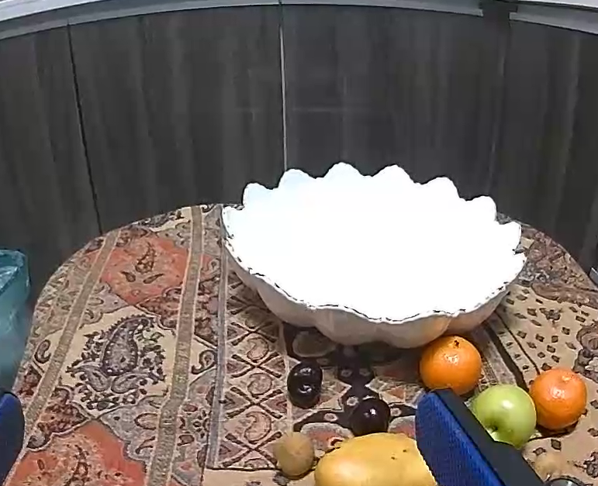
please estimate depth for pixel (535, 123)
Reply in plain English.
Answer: From the viewpoint of this photo, pixel (535, 123) is 75.7 centimetres away.
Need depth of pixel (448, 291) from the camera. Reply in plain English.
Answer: Relative to the camera, pixel (448, 291) sits at a depth of 44.3 centimetres.
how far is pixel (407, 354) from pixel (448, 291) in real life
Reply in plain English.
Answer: The segment joining pixel (448, 291) and pixel (407, 354) has a length of 9.8 centimetres.
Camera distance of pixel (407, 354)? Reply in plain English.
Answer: Pixel (407, 354) has a depth from the camera of 37.5 centimetres.
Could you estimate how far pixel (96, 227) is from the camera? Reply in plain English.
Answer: Pixel (96, 227) has a depth from the camera of 95.4 centimetres.
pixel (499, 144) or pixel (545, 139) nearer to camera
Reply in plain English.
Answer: Comparing pixel (499, 144) with pixel (545, 139), the nearer to the camera is pixel (545, 139).
